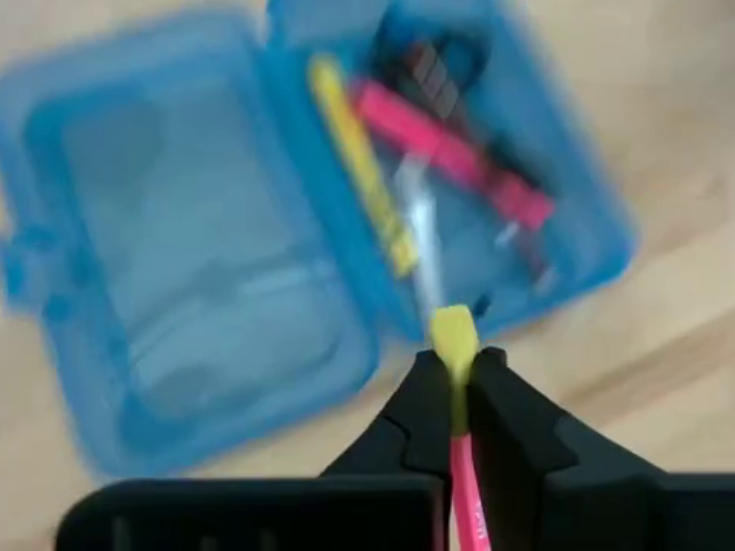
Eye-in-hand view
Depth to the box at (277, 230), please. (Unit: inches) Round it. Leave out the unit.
11

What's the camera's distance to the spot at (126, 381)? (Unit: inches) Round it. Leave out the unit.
10

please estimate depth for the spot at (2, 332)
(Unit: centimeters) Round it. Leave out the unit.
25

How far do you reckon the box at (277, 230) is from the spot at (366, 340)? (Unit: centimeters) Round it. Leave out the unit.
8

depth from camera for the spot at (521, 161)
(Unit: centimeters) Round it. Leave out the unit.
28

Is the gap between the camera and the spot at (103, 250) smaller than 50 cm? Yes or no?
yes

